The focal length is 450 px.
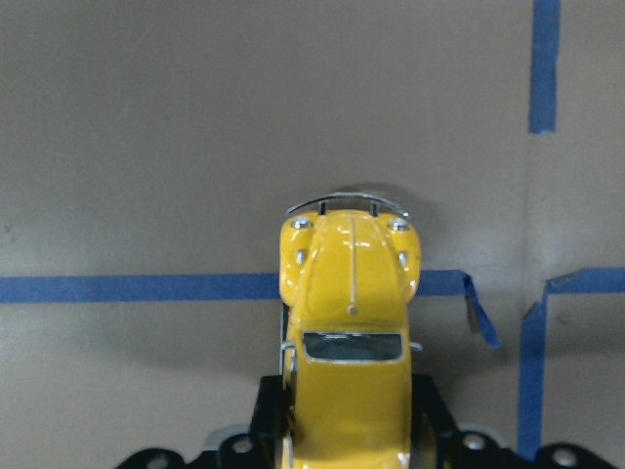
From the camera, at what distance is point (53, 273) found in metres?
0.17

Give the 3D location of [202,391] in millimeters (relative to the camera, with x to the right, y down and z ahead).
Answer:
(-45, 62, 179)

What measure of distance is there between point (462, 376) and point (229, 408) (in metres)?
0.09

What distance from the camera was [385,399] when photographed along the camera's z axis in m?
0.13

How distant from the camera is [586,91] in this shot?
0.560 feet

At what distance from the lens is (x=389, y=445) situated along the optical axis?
0.13 meters

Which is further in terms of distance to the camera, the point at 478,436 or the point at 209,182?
the point at 209,182

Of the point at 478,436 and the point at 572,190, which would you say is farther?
the point at 572,190

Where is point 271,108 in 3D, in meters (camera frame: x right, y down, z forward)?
(-0.017, -0.047, 0.169)

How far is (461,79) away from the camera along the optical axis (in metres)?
0.17

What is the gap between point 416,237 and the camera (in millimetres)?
151

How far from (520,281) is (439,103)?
0.08m

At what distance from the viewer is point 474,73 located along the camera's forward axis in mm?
169

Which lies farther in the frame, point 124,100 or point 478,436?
point 124,100

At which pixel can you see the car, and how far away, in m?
(350, 322), 0.140 m

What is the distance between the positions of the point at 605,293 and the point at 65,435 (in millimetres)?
222

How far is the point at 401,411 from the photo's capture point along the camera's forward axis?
0.13 metres

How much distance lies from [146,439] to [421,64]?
181 millimetres
